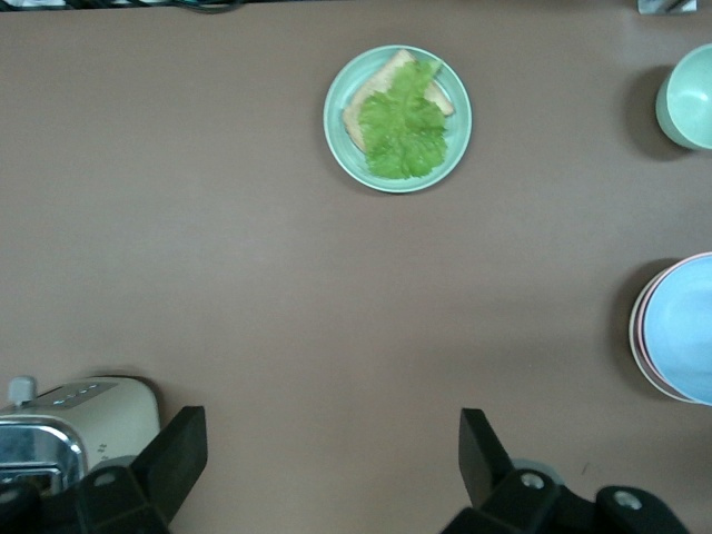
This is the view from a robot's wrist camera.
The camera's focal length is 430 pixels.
i need the depth for pixel (x=385, y=464)
In cm, please. Format: JSON Answer: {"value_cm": 61.4}
Okay, pixel (x=463, y=56) versus pixel (x=175, y=482): which one's closer to the camera? Format: JSON Answer: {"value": "pixel (x=175, y=482)"}
If I drew a straight line from pixel (x=463, y=56) to pixel (x=235, y=318), how long would it be in cm? Format: JSON Answer: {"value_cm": 48.8}
camera to pixel (x=235, y=318) distance pls
In cm, please. Format: JSON Answer: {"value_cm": 60.6}
Let me know the depth of pixel (x=264, y=120). In cm, please. Format: JSON Answer: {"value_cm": 60.0}
Can you tell how far pixel (x=552, y=444) is from the camera in cm? Format: JSON Answer: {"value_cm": 61.6}
How far off is pixel (x=175, y=482) from pixel (x=385, y=464) in cm? Format: JSON Answer: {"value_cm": 54.0}
